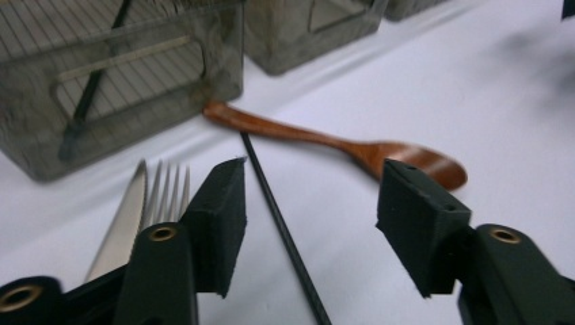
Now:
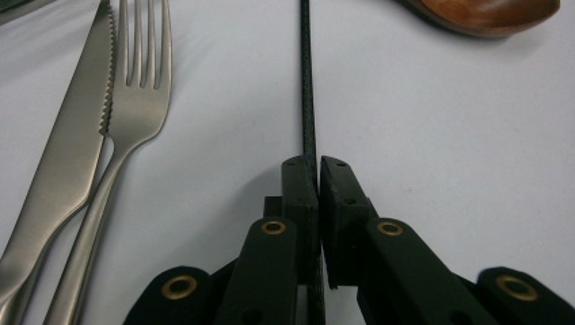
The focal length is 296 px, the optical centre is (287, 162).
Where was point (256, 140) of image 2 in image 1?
[246, 274]
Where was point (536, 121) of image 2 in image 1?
hidden
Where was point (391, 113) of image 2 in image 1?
[348, 253]
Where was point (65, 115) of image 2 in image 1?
[104, 252]
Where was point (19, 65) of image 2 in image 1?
[74, 209]
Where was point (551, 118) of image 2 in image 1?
hidden
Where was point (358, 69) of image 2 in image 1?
[324, 217]
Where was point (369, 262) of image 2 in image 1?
on the gripper
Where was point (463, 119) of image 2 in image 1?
hidden
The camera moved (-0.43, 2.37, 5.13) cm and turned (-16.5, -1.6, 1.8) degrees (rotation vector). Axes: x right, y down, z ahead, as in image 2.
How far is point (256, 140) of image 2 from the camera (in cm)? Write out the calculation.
Match in image 1: (246, 274)
Lens distortion: small
Without the rotation = (246, 274) rotated by (16.5, 1.6, -1.8) degrees = (259, 185)
Shift in y = 185 - 140 = 45 px
Pixels from centre = 185 - 162 = 23 px
Depth = (focal length × move down - pixels from centre × move ahead) / shift = (296 × 2.37 - 23 × 5.13) / 45 = (701.52 - 117.99) / 45 = 583.53 / 45 = 13.0 cm
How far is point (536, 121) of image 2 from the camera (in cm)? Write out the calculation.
Match in image 1: hidden, so can't triangulate
Depth by eye ≈ 13.5 cm
